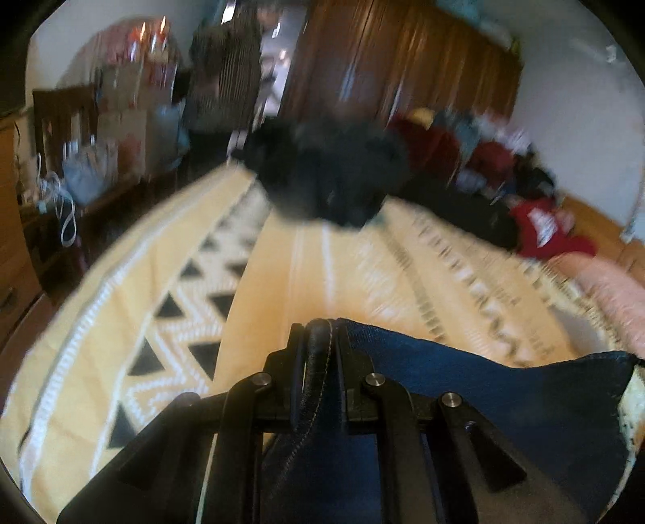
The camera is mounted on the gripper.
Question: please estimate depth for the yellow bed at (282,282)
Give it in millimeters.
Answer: 351 mm

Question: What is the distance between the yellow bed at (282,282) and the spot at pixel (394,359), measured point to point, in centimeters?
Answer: 20.4 cm

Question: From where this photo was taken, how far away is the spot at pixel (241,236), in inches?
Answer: 16.5 in

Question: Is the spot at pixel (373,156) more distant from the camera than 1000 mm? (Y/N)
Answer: N

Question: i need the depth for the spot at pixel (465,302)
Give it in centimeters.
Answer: 46.1 cm

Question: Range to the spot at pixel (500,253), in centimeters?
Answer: 89.2 cm

